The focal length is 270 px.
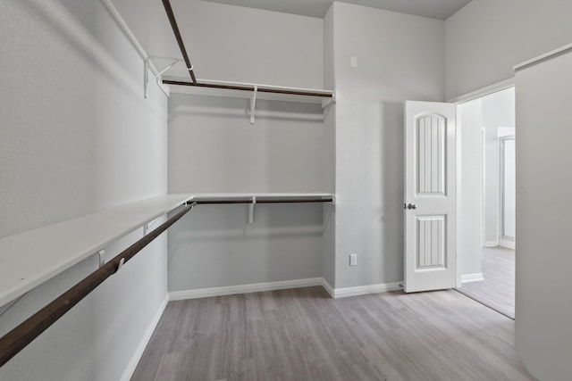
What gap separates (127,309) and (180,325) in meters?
0.76

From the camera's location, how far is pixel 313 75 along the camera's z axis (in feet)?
9.63

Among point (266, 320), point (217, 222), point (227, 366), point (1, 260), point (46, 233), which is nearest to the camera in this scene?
point (1, 260)

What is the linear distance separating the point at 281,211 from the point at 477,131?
243cm

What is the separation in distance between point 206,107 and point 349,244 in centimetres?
203

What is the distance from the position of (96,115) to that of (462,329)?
2831mm

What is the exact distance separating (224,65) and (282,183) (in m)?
1.34

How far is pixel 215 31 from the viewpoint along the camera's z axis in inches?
105

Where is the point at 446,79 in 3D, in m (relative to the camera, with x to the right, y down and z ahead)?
(1.81, -1.25, 3.00)

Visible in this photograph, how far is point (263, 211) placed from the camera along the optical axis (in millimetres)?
2832

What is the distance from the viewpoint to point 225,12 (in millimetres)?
2676

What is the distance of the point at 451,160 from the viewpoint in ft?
9.36

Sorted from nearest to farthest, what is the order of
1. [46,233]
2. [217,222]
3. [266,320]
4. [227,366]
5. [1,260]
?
[1,260] < [46,233] < [227,366] < [266,320] < [217,222]

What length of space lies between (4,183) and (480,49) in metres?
3.51

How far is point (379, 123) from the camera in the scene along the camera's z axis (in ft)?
9.27

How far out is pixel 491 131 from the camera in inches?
188

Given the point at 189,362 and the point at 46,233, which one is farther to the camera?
the point at 189,362

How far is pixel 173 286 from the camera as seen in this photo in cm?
264

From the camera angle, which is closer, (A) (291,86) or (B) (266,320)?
(B) (266,320)

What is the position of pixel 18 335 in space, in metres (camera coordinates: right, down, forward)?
(-0.39, 0.21, 0.39)

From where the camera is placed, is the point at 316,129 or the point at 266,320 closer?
the point at 266,320

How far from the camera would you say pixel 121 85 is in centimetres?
143

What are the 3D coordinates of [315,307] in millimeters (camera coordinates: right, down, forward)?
(281, 1099, 2494)
